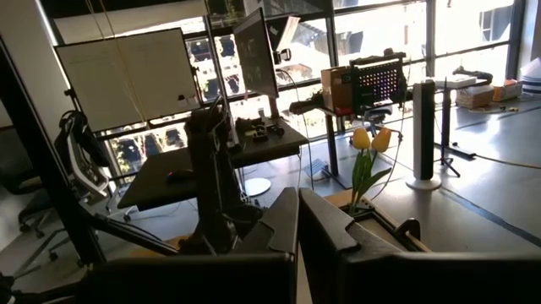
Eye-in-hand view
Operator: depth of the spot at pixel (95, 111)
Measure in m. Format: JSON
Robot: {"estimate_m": 2.87}
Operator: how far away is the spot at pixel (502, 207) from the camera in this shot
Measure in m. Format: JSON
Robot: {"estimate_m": 2.03}
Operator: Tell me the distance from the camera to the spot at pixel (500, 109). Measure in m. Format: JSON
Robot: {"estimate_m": 4.04}
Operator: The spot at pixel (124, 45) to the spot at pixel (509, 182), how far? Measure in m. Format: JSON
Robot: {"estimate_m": 3.84}
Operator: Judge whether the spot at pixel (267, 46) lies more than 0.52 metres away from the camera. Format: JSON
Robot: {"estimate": true}
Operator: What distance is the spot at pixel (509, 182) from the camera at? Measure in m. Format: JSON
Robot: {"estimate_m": 2.30}
